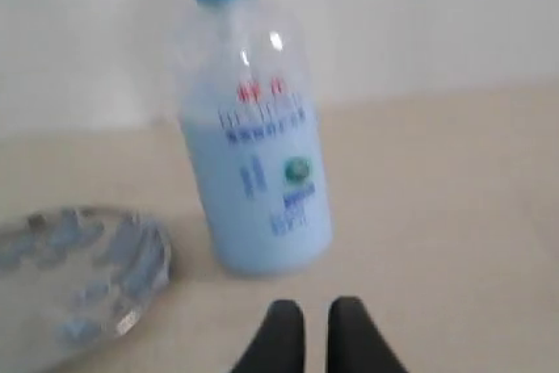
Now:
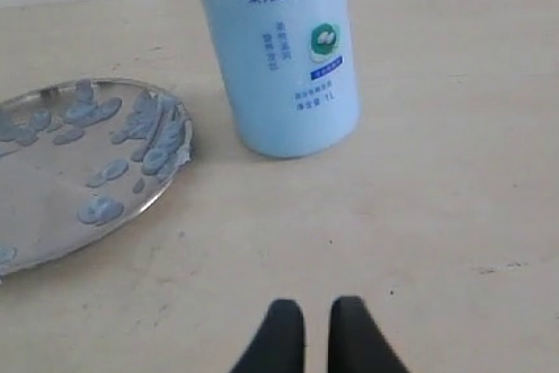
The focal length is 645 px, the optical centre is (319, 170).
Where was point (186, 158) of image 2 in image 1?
[166, 279]
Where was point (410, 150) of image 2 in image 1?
[375, 271]
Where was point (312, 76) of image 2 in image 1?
[286, 203]
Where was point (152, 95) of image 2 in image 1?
[134, 220]
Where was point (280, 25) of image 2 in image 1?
[256, 161]
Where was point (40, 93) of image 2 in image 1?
[25, 221]
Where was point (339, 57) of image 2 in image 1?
[311, 185]
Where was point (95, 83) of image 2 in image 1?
[79, 210]
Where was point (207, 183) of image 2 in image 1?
[185, 304]
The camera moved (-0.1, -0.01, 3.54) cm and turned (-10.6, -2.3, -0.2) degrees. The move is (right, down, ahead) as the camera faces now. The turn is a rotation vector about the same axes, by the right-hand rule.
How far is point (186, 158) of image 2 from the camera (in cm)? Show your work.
Same point in image 1: (166, 279)
Lens distortion: small
Corrected for the turn = (166, 279) rotated by (10.6, 2.3, 0.2) degrees = (195, 158)
Parallax in x = 195 - 186 = 9 px, too small to triangulate
Estimated depth ≈ 42.8 cm
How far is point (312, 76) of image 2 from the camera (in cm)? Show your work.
Same point in image 1: (286, 203)
Lens distortion: small
Corrected for the turn = (286, 203) rotated by (10.6, 2.3, 0.2) degrees = (312, 83)
Parallax in y = 83 - 76 = 7 px, too small to triangulate
Estimated depth ≈ 39.3 cm
